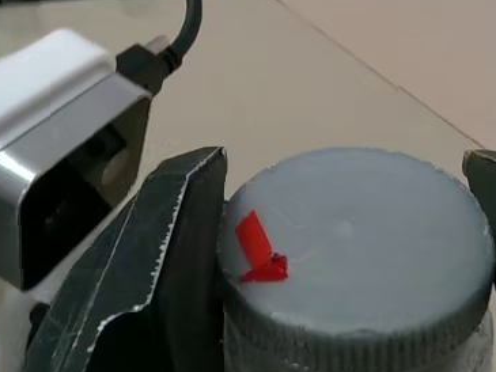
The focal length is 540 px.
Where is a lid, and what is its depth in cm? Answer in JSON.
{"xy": [351, 251], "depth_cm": 8.1}
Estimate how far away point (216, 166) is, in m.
0.090
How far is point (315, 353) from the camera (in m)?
0.069
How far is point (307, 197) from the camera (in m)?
0.090
